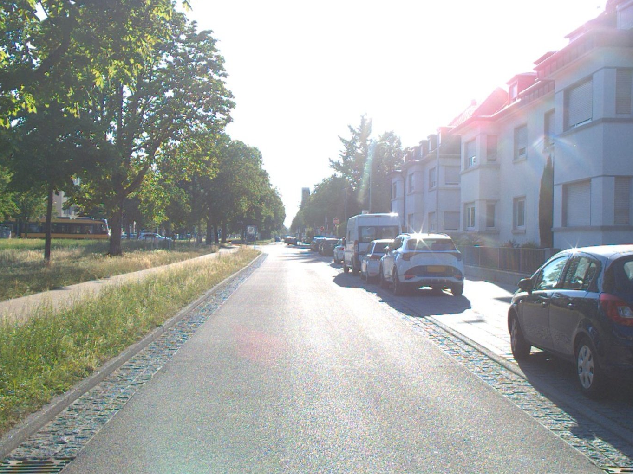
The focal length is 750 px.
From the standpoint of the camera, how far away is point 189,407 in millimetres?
6796

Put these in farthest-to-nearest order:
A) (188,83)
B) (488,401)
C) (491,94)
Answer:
1. (491,94)
2. (188,83)
3. (488,401)

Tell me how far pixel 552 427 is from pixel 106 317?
22.2ft

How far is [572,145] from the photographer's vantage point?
24767 mm

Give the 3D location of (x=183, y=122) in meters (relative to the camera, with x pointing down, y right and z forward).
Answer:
(-4.66, -5.68, 32.01)

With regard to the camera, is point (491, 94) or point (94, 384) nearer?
point (94, 384)

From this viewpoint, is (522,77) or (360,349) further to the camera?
(522,77)

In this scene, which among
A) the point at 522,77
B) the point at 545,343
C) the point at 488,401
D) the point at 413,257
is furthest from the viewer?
the point at 522,77

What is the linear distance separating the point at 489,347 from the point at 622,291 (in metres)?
3.79

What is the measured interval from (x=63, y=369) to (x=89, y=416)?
4.37 feet

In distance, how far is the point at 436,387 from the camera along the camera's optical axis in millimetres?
8010

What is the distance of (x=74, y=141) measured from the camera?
23598 millimetres

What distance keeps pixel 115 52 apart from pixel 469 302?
9.84 meters

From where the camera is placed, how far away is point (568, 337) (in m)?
8.33

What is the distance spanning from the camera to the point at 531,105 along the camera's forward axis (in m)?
32.1

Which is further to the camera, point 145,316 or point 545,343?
point 145,316

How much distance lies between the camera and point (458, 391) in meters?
7.82

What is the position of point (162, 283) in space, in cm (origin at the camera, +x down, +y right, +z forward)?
(105, -368, 1785)

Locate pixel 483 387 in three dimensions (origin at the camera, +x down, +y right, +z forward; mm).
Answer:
(1549, 1801, 8100)

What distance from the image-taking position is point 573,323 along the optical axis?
8.14 meters

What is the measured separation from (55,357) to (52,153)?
620 inches

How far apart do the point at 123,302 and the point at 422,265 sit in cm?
929

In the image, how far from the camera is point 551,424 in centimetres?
662
